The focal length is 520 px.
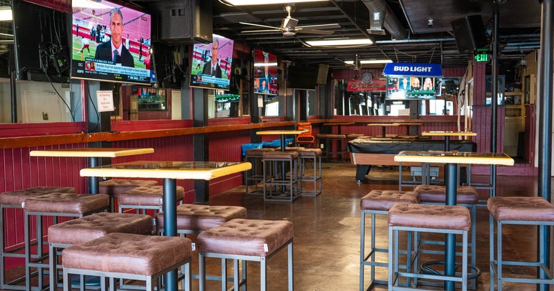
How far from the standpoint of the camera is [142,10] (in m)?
6.62

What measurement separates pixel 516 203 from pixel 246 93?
7452 mm

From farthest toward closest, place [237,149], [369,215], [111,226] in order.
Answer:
[237,149]
[369,215]
[111,226]

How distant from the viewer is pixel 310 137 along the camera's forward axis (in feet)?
43.9

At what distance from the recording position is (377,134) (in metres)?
16.3

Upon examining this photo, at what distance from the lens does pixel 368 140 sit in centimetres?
1090

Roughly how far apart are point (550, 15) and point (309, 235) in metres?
3.41

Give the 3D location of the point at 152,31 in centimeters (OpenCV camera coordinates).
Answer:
(-162, -148, 676)

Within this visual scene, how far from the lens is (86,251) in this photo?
261 cm

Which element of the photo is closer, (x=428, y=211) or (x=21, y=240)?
(x=428, y=211)

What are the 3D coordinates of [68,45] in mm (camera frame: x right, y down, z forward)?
(-2168, -1039, 5398)

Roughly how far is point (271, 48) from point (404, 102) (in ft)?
21.7

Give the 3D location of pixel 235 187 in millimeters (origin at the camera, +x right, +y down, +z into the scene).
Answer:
(-815, 815, 10109)

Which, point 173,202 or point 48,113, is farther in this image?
point 48,113

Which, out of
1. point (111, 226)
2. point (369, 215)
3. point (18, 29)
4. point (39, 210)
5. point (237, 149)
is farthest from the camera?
point (237, 149)

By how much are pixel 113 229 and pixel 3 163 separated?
218 cm

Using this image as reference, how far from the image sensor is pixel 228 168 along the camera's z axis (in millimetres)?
3279

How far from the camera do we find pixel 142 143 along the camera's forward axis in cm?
690

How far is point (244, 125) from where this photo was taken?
986 cm

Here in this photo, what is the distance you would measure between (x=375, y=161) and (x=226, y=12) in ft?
14.8

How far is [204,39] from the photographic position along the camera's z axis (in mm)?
6773

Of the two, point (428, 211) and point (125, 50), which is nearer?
point (428, 211)

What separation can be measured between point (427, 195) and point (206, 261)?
217 centimetres
